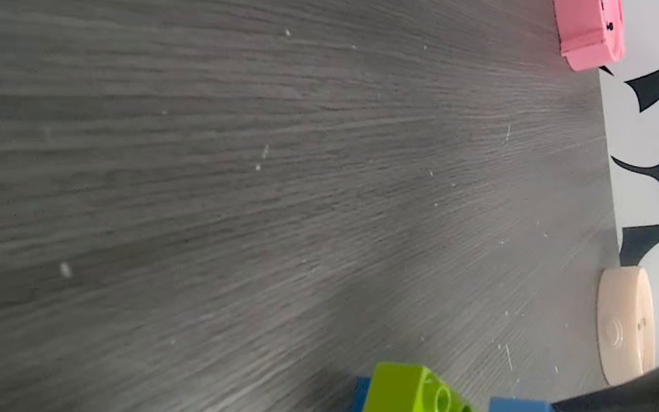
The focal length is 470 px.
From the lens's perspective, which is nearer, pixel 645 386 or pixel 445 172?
pixel 645 386

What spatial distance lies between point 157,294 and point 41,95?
0.150 ft

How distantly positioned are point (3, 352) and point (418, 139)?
16.5cm

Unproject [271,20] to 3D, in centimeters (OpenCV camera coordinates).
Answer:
(-1.6, -5.5, 16.2)

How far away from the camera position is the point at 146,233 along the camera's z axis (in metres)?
0.12

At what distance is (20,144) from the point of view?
0.364 ft

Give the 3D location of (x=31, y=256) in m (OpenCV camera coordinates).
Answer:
(-0.057, 0.010, 0.109)

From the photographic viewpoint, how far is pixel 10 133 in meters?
0.11

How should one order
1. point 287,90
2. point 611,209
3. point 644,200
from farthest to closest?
1. point 644,200
2. point 611,209
3. point 287,90

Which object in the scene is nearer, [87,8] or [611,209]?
[87,8]

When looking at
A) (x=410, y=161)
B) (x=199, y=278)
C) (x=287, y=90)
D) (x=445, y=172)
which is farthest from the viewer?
(x=445, y=172)

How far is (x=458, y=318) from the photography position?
0.23 metres

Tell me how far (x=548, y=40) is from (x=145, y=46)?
14.29 inches

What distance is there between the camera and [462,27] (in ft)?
0.87

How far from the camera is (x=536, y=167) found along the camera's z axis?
338 millimetres

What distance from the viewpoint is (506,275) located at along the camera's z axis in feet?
0.92

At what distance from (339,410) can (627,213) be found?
58.9 cm

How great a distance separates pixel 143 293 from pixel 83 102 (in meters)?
0.04

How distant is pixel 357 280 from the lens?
0.18 metres

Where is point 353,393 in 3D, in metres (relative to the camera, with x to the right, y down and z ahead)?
(0.010, 0.063, 0.168)

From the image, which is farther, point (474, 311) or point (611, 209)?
point (611, 209)

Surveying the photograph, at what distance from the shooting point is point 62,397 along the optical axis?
0.357 ft

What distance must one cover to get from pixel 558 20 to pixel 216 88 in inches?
15.11
